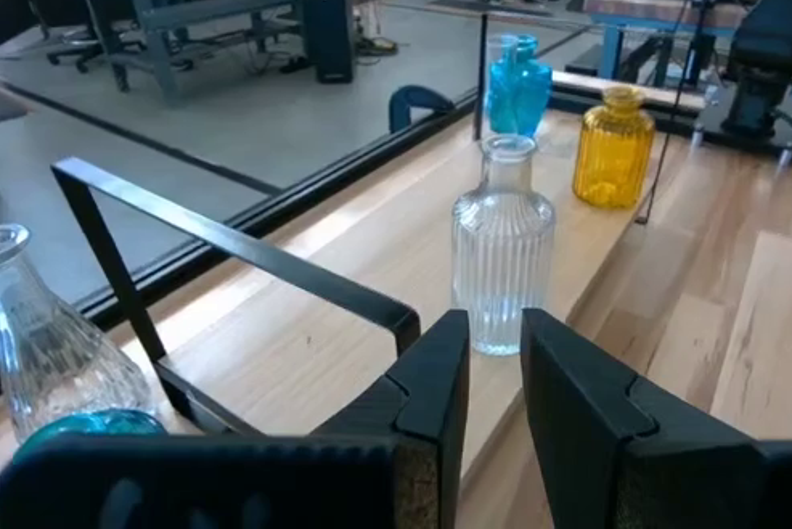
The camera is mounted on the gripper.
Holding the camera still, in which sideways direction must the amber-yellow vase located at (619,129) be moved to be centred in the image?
Left
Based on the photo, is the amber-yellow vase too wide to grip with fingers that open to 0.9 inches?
Yes
